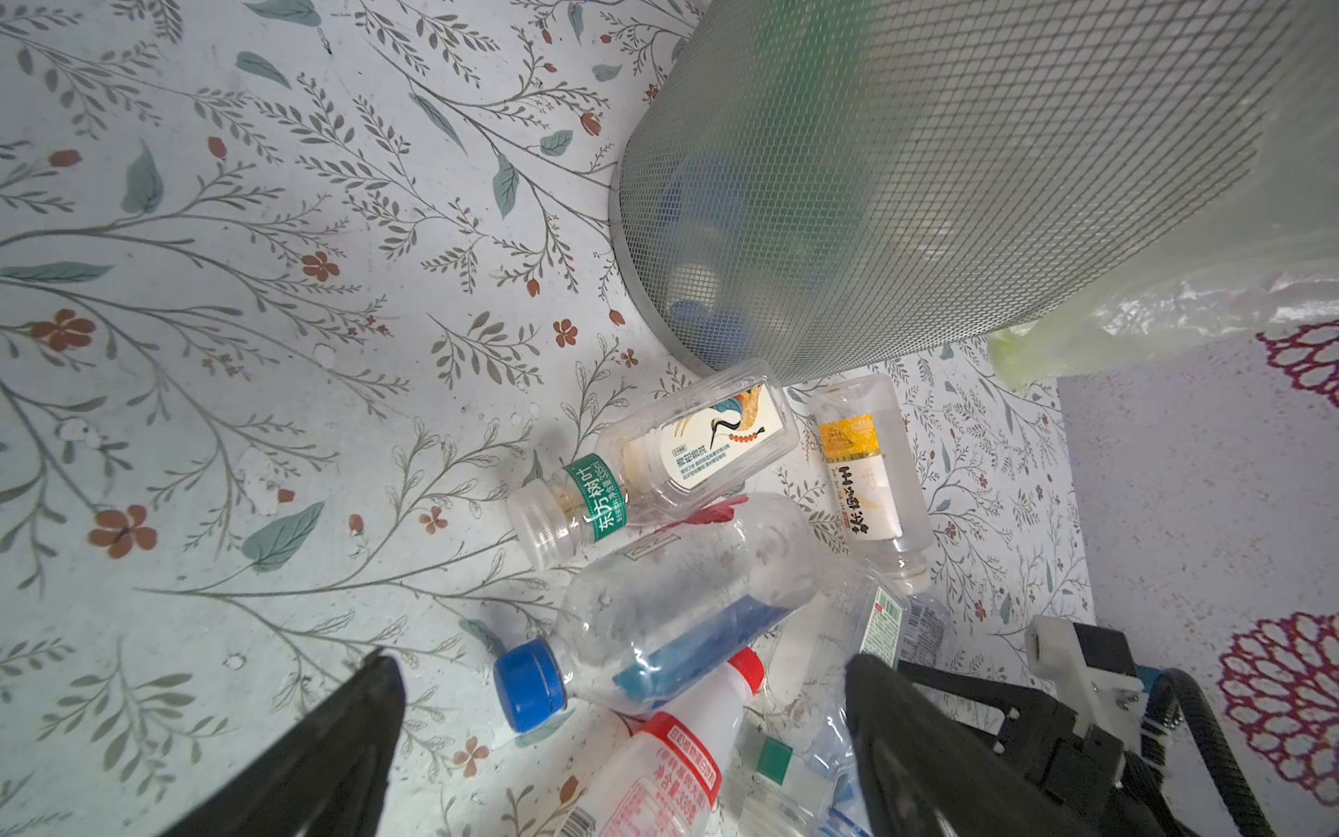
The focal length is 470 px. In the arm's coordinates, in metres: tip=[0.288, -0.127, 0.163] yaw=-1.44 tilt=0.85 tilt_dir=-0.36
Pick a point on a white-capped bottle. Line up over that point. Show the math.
White-capped bottle: pixel (704, 437)
Spot straight below the gripper: (470, 605)
Gap right in the picture ≈ 0.099 m
Gap up in the picture ≈ 0.077 m
Picture right, in the arm's axes = (cos(yaw), sin(yaw)) = (cos(-1.44), sin(-1.44)) = (0.130, -0.991)
Picture up, in the arm's axes = (-sin(yaw), cos(yaw)) = (0.991, 0.130)
Move = gap right · picture right + gap up · picture up = 0.099 · (0.130, -0.991) + 0.077 · (0.991, 0.130) = (0.089, -0.088) m
Target = tip + move = (0.288, -0.127) + (0.089, -0.088) = (0.377, -0.215) m
Distance to move = √(0.089² + (-0.088)²) = 0.125 m
Lined up before moving (within 0.02 m)? 0.125 ≥ 0.02, so no
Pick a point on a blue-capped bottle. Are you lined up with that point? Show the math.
Blue-capped bottle: pixel (676, 600)
Spot straight below the gripper: (470, 605)
Gap right in the picture ≈ 0.078 m
Gap up in the picture ≈ 0.004 m
Picture right, in the arm's axes = (cos(yaw), sin(yaw)) = (cos(-1.44), sin(-1.44)) = (0.130, -0.991)
Picture up, in the arm's axes = (-sin(yaw), cos(yaw)) = (0.991, 0.130)
Move = gap right · picture right + gap up · picture up = 0.078 · (0.130, -0.991) + 0.004 · (0.991, 0.130) = (0.014, -0.077) m
Target = tip + move = (0.288, -0.127) + (0.014, -0.077) = (0.302, -0.204) m
Distance to move = √(0.014² + (-0.077)²) = 0.078 m
Lined up (within 0.02 m)? 0.078 ≥ 0.02, so no
